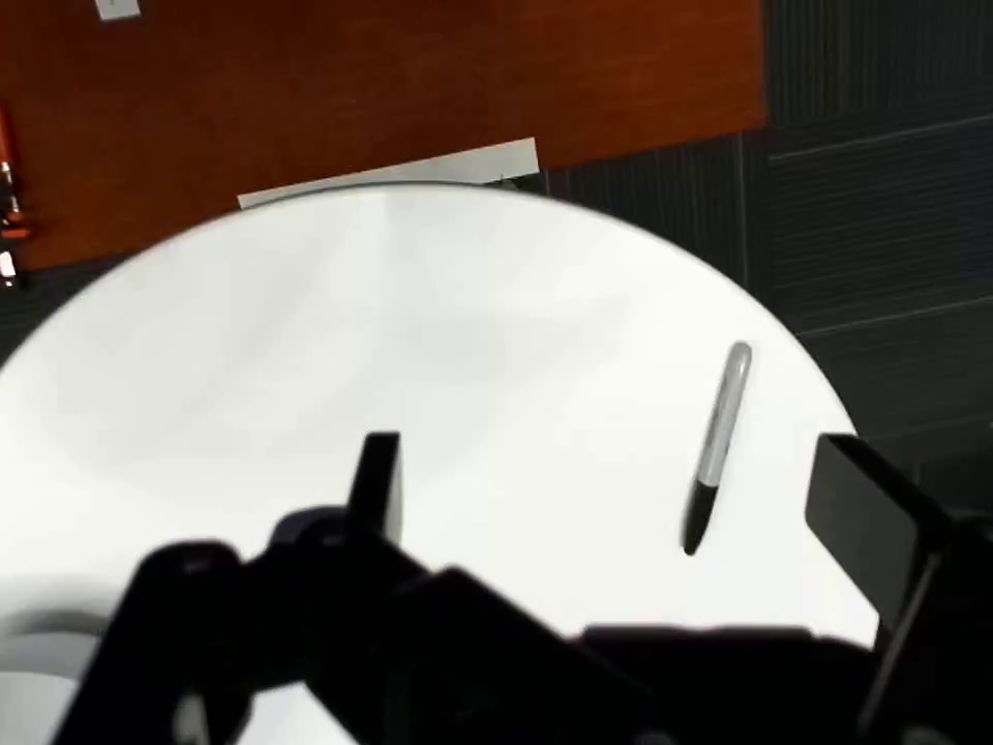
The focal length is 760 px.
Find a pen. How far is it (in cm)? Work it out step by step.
Pixel: (738, 358)
Edge pixels: (687, 555), (743, 341)
Apparent size = √((743 − 687)² + (555 − 341)²) = 221 px
Real size ≈ 13.4 cm
Depth = focal length × real size / apparent size = 760 × 13.4 / 221 = 46.1 cm
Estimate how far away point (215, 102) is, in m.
1.009
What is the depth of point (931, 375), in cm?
127.7
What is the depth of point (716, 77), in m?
1.044
